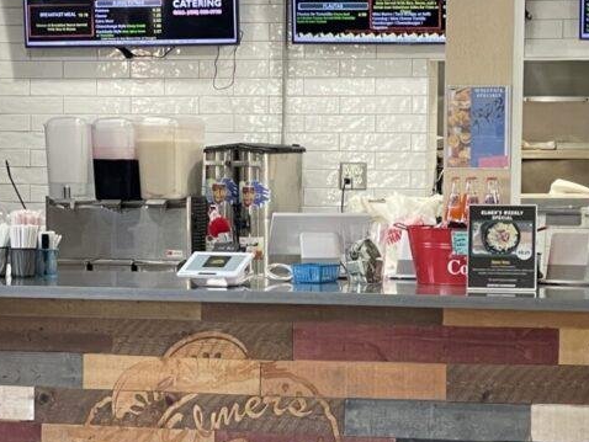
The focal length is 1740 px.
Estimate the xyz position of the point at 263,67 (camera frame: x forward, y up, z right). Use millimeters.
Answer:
(8975, 787, -162)

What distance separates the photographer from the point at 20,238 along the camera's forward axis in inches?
231

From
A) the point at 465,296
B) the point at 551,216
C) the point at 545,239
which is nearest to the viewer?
the point at 465,296

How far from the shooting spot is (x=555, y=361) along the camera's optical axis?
17.4ft

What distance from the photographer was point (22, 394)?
5583 millimetres

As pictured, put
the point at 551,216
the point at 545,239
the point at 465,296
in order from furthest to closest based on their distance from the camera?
the point at 551,216 > the point at 545,239 > the point at 465,296

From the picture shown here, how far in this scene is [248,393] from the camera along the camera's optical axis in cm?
546

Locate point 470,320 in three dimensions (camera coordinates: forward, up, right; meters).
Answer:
(5.34, -0.30, 0.53)

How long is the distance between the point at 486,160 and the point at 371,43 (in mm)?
2499

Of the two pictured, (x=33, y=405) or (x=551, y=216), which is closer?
(x=33, y=405)

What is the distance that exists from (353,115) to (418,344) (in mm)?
3697

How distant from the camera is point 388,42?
8843 millimetres

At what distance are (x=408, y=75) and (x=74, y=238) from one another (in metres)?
2.03

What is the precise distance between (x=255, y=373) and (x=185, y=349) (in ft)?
0.78

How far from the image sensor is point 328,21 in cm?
887

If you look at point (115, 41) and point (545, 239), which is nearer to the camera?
point (545, 239)

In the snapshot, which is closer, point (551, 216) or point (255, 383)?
point (255, 383)

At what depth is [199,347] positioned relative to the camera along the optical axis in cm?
548

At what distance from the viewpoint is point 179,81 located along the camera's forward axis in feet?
29.8

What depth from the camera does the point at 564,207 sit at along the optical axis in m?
8.67

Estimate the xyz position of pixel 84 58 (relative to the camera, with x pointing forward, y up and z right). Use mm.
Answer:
(9175, 856, -1106)

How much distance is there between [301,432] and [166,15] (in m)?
3.96

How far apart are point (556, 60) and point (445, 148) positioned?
2.66 m
